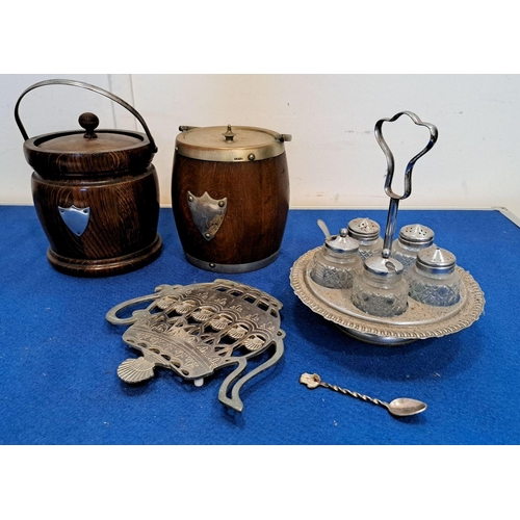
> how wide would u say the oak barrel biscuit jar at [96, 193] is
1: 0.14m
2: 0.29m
1
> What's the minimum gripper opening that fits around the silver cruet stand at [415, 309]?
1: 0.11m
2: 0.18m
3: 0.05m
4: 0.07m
2
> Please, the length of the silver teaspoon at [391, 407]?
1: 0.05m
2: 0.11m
2
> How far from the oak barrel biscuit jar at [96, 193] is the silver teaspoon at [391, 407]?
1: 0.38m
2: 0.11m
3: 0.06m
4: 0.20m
1
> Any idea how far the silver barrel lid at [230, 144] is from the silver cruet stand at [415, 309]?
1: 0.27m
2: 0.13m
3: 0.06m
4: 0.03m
1
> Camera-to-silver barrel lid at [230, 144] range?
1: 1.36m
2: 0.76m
2
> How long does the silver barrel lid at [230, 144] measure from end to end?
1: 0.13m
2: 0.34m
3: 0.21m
1
